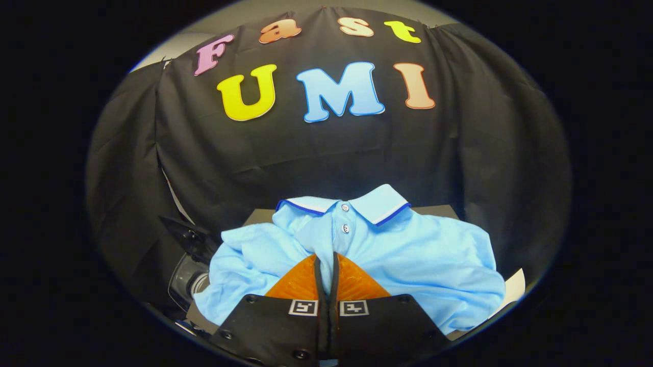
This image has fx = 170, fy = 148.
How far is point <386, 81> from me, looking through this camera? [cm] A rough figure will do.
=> ~55 centimetres
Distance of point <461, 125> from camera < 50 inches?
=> yes
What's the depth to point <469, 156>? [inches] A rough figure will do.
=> ~22 inches
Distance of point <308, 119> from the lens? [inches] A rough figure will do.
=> ~26 inches
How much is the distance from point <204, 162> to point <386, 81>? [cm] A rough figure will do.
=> ~99 centimetres
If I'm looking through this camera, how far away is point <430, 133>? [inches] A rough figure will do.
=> ~25 inches
